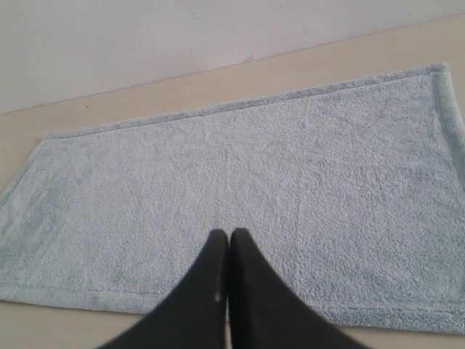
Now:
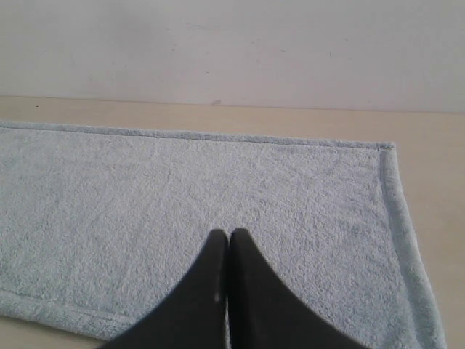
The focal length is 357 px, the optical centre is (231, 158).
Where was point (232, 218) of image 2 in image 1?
[295, 187]
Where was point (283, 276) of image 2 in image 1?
[357, 237]
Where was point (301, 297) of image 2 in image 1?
[377, 254]
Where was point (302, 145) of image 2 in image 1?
[347, 89]
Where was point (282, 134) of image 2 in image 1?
[324, 80]
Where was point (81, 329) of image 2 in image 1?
hidden
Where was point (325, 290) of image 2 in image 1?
[399, 243]
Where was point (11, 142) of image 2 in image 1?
[80, 151]
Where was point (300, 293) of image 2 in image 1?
[376, 250]
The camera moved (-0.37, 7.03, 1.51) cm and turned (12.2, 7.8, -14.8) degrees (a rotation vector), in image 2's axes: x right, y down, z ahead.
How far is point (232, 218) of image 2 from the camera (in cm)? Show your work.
Match in image 1: (295, 187)
Lens distortion: small
With the camera's turn undone = (295, 187) rotated by (-12.2, -7.8, 14.8) degrees = (228, 274)
Disparity in y = 274 - 218 = 56 px
Pixels from centre = 274 - 158 = 116 px
Depth = (focal length × move down - pixels from centre × move ahead) / disparity = (357 × 7.03 - 116 × 1.51) / 56 = (2509.71 - 175.16) / 56 = 2334.55 / 56 = 41.7 cm
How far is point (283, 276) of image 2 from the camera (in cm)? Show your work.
Match in image 1: (357, 237)
Lens distortion: small
With the camera's turn undone = (357, 237) rotated by (-12.2, -7.8, 14.8) degrees = (278, 343)
Disparity in y = 343 - 276 = 67 px
Pixels from centre = 343 - 158 = 185 px
Depth = (focal length × move down - pixels from centre × move ahead) / disparity = (357 × 7.03 - 185 × 1.51) / 67 = (2509.71 - 279.35) / 67 = 2230.36 / 67 = 33.3 cm
